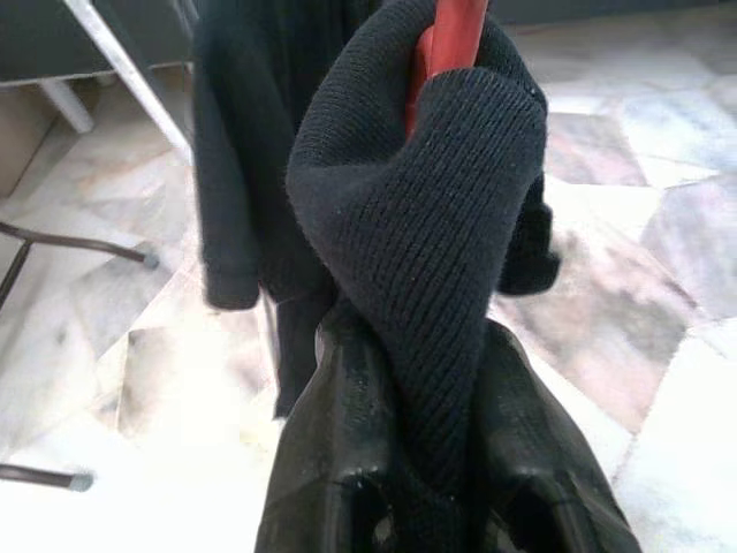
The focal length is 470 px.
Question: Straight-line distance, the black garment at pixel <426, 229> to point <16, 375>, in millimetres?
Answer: Approximately 1125 millimetres.

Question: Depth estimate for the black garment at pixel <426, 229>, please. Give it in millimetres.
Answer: Approximately 61 millimetres.

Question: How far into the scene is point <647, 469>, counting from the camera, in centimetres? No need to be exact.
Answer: Approximately 71 centimetres.

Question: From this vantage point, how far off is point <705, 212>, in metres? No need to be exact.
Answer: Approximately 0.97 metres.

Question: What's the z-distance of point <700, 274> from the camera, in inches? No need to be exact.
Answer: Approximately 35 inches.

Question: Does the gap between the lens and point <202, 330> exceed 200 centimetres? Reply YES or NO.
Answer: NO.

